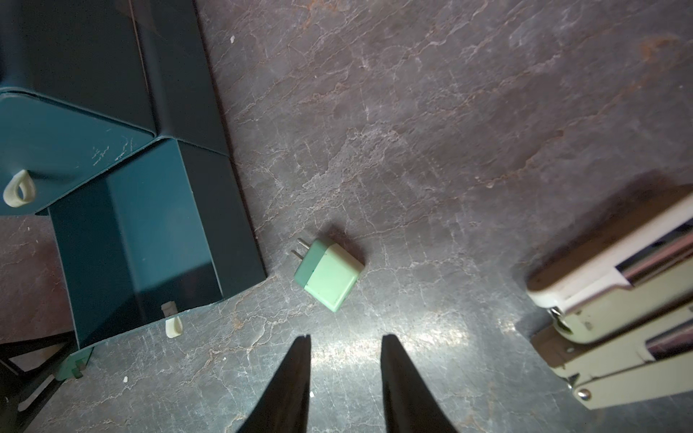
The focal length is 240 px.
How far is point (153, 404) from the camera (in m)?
0.286
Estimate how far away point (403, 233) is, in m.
0.204
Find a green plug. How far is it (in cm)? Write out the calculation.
Position in the image: (327, 279)
Endpoints: (306, 290), (340, 245)
Size in the image = √((340 − 306)² + (290 − 245)²) = 56 px
Real size ≈ 4.4 cm
Distance from the camera = focal length × real size / size in the image = 240 × 4.4 / 56 = 18.9 cm
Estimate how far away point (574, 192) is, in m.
0.170
